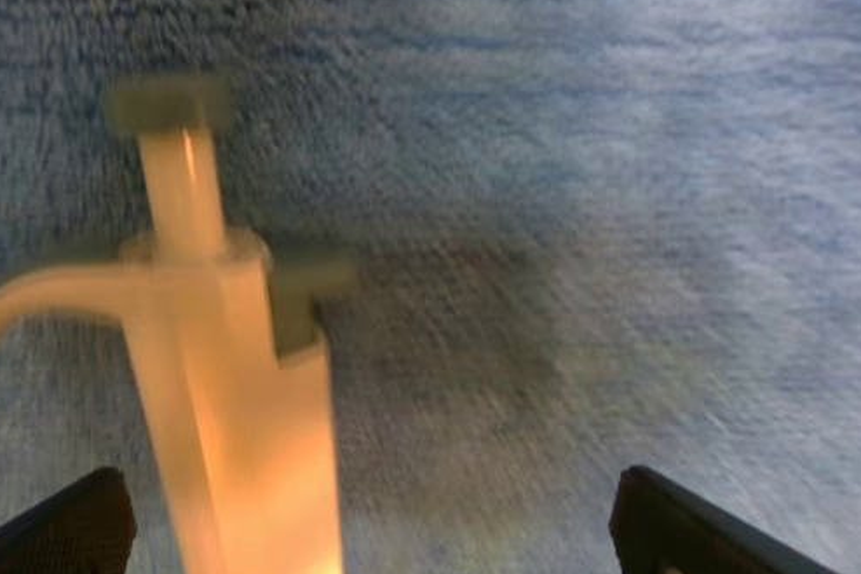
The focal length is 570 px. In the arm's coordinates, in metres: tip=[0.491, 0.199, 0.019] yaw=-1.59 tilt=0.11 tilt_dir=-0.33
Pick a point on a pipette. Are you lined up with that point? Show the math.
Pipette: pixel (230, 416)
Spot straight below the gripper: (363, 417)
Offset right in the image ≈ -0.022 m
Offset up in the image ≈ 0.016 m
Image right, in the arm's axes = (cos(yaw), sin(yaw)) = (cos(-1.59), sin(-1.59)) = (-0.019, -1.000)
Image up, in the arm's axes = (-sin(yaw), cos(yaw)) = (1.000, -0.019)
Move = offset right × image right + offset up × image up = -0.022 × (-0.019, -1.000) + 0.016 × (1.000, -0.019) = (0.016, 0.022) m
Target = tip + move = (0.491, 0.199) + (0.016, 0.022) = (0.507, 0.221) m
Length of the move = √(0.016² + 0.022²) = 0.027 m
Lined up (within 0.02 m)? 0.027 ≥ 0.02, so no
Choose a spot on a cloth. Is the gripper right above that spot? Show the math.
Cloth: pixel (718, 191)
Spot straight below the gripper: (363, 417)
Offset right in the image ≈ 0.064 m
Offset up in the image ≈ 0.049 m
Image right, in the arm's axes = (cos(yaw), sin(yaw)) = (cos(-1.59), sin(-1.59)) = (-0.019, -1.000)
Image up, in the arm's axes = (-sin(yaw), cos(yaw)) = (1.000, -0.019)
Move = offset right × image right + offset up × image up = 0.064 × (-0.019, -1.000) + 0.049 × (1.000, -0.019) = (0.048, -0.065) m
Target = tip + move = (0.491, 0.199) + (0.048, -0.065) = (0.539, 0.134) m
Length of the move = √(0.048² + (-0.065)²) = 0.081 m
Lined up (within 0.02 m)? 0.081 ≥ 0.02, so no
